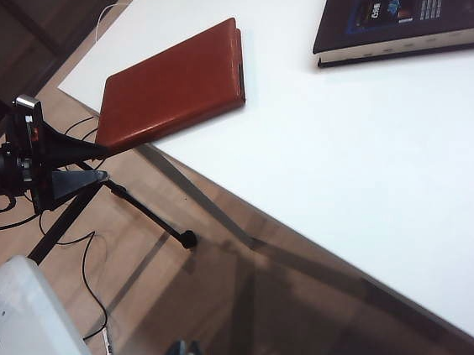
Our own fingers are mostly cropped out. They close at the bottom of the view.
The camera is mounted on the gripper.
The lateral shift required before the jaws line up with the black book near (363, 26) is 15 cm to the right.
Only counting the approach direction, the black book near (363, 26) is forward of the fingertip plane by 36 cm.
